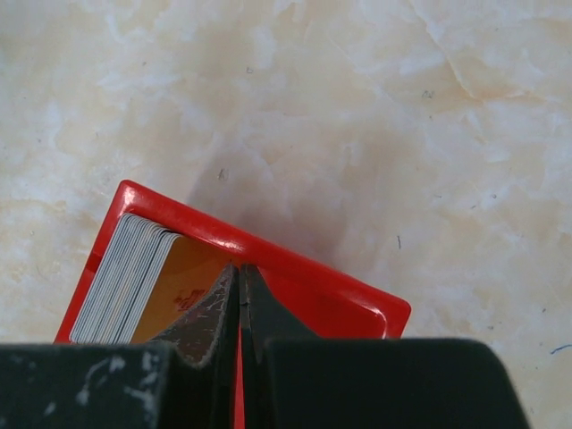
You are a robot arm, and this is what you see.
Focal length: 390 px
Query: Is point x=444, y=244 further away from the camera than point x=216, y=226? Yes or no?
Result: yes
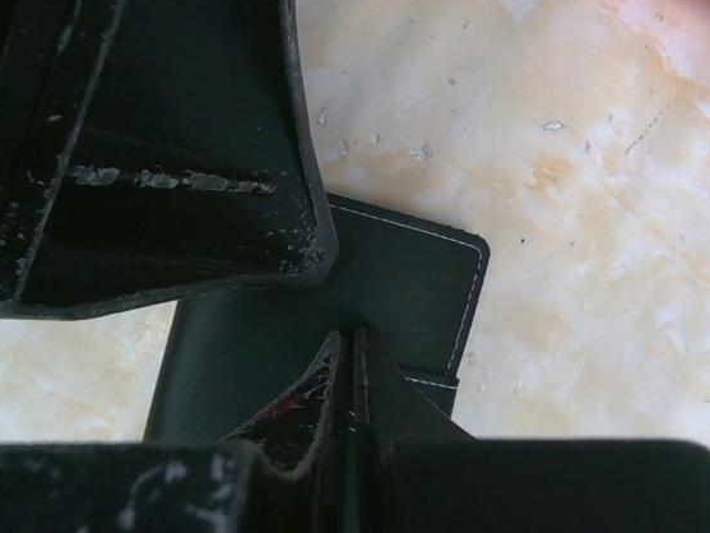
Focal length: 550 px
Query: Is point x=541, y=156 further away from the camera than point x=210, y=78? Yes or no?
Result: yes
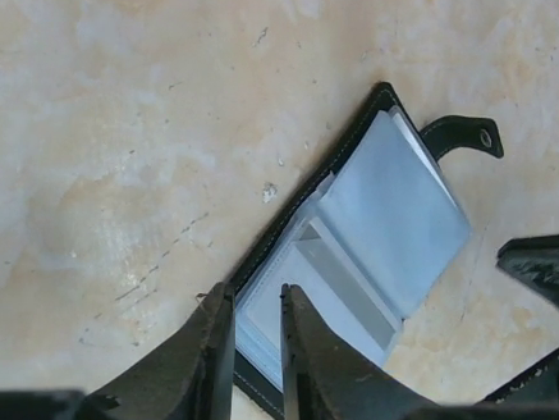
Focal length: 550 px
Query: Is point x=298, y=213 further away from the camera than point x=97, y=370? Yes or no?
Result: yes
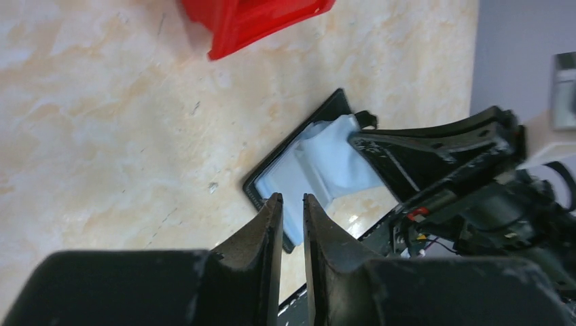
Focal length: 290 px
Query: Is point x=540, y=49 further away from the camera than point x=139, y=125? Yes or no?
Result: yes
